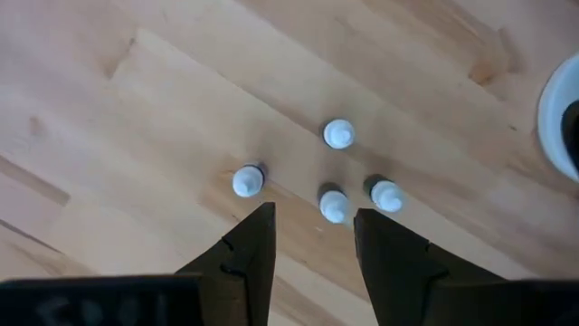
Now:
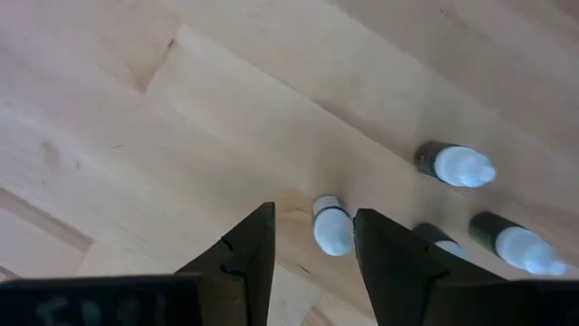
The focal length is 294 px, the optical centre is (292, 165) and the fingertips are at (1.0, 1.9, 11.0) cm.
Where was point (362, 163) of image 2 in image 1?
[280, 135]
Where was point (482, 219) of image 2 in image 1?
[370, 179]
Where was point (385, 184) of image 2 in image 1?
[298, 152]
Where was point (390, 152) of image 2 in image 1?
[301, 127]
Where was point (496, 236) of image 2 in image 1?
[371, 188]
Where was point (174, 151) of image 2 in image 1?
[135, 126]
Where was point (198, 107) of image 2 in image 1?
[154, 91]
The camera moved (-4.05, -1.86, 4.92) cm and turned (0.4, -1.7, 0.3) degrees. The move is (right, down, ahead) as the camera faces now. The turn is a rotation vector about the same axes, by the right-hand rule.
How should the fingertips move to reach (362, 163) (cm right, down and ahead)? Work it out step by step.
Match in image 1: (280, 135)
Lens distortion: small
Corrected for the turn = (280, 135) rotated by (-0.4, 1.7, -0.3) degrees = (289, 137)
Shift in x = 289 - 362 = -73 px
Pixels from centre = 289 - 292 = -3 px
Depth = (focal length × move right - pixels from centre × move ahead) / shift = (294 × (-4.05) - (-3) × 4.92) / (-73) = (-1190.7 - (-14.76)) / (-73) = -1175.94 / (-73) = 16.1 cm
Right of the camera = (x - centre x) × depth / focal length = (362 - 292) × 16.1 / 294 = 3.8 cm
Down from the camera = (y - centre y) × depth / focal length = (163 - 165) × 16.1 / 294 = -0.1 cm
Offset = (right, down, depth) - fingertips = (3.8, -0.1, 16.1) - (1.0, 1.9, 11.0) = (2.8, -2.0, 5.1) cm
Between the fingers? no
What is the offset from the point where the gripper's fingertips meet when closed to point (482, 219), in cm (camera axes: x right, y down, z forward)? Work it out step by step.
Match in image 1: (370, 179)
Lens distortion: small
Corrected for the turn = (370, 179) rotated by (-0.4, 1.7, -0.3) degrees = (380, 181)
Shift in x = 380 - 482 = -102 px
Pixels from centre = 380 - 292 = 88 px
Depth = (focal length × move right - pixels from centre × move ahead) / shift = (294 × (-4.05) - 88 × 4.92) / (-102) = (-1190.7 - 432.96) / (-102) = -1623.66 / (-102) = 15.9 cm
Right of the camera = (x - centre x) × depth / focal length = (482 - 292) × 15.9 / 294 = 10.3 cm
Down from the camera = (y - centre y) × depth / focal length = (219 - 165) × 15.9 / 294 = 2.9 cm
Offset = (right, down, depth) - fingertips = (10.3, 2.9, 15.9) - (1.0, 1.9, 11.0) = (9.3, 1.0, 4.9) cm
Between the fingers? no
